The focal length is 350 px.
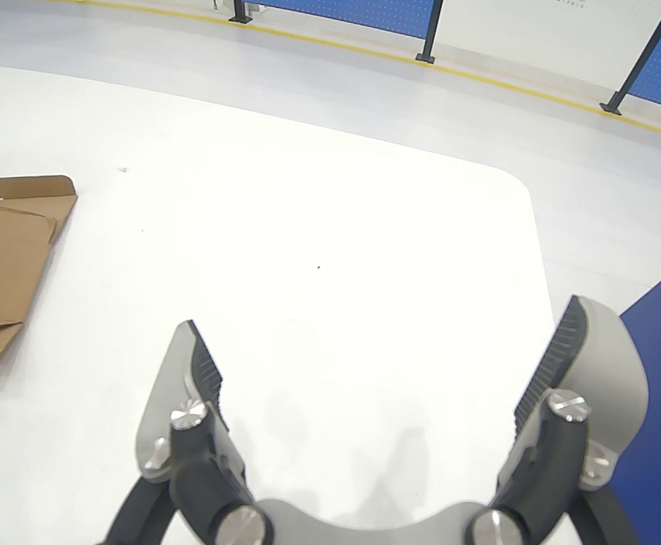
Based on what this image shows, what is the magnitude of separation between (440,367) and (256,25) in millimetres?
3362

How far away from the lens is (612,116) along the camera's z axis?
2.423 meters

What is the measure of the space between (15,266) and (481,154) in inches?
79.09

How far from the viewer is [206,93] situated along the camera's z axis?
203.4cm

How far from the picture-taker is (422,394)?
0.834 feet

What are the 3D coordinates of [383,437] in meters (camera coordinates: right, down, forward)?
(0.039, 0.113, 0.232)

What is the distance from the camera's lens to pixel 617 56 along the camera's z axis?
2.225 metres

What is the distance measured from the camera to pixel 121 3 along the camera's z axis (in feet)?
9.650

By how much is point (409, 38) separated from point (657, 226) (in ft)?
6.993

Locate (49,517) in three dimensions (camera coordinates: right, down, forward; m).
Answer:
(-0.163, 0.140, 0.189)

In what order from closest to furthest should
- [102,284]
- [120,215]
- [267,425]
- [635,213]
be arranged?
1. [267,425]
2. [102,284]
3. [120,215]
4. [635,213]

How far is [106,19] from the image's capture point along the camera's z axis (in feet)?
8.783

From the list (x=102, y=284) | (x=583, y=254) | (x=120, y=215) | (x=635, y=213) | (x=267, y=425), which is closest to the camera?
(x=267, y=425)

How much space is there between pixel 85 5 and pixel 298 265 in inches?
152.00

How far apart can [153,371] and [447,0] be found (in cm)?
306.5

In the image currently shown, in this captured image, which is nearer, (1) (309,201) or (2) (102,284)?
(2) (102,284)

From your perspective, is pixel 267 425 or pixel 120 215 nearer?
pixel 267 425

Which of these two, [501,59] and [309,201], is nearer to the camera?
[309,201]

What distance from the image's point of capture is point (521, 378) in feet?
0.880

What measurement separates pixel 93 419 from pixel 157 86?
2.294 metres

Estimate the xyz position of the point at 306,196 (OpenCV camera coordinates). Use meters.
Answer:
(-0.022, -0.087, 0.398)

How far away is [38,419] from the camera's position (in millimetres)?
225

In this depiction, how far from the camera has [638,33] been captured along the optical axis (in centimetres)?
209.1
